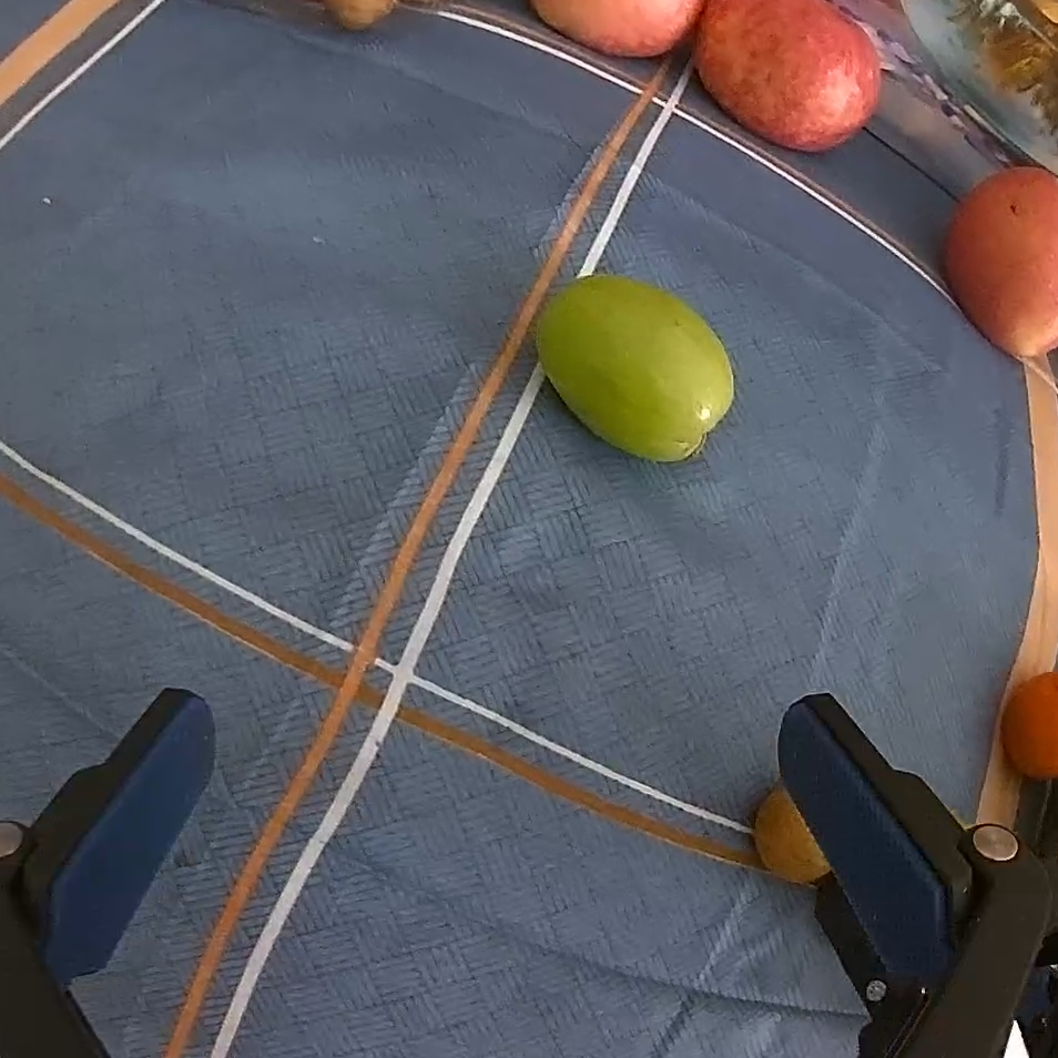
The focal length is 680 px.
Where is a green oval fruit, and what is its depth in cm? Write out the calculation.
Location: (630, 357)
Edges: (549, 300), (714, 424)
Size in the image = sqrt((714 - 549)^2 + (424 - 300)^2) = 206 px
Physical size ≈ 4.8 cm
Depth = focal length * physical size / size in the image = 680 * 4.8 / 206 = 15.8 cm
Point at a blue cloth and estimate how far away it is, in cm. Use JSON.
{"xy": [186, 342], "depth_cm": 15.4}
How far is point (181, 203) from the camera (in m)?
0.165
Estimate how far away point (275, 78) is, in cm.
18.7
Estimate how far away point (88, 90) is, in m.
0.173
